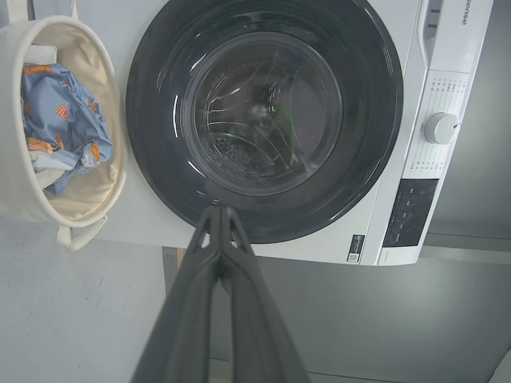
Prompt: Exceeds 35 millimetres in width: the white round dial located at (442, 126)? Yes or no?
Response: Yes

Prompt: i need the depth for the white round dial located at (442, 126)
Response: 422 millimetres

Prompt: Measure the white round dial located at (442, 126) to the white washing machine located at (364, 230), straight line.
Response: 228 millimetres

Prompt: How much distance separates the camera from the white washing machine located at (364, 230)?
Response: 521 millimetres

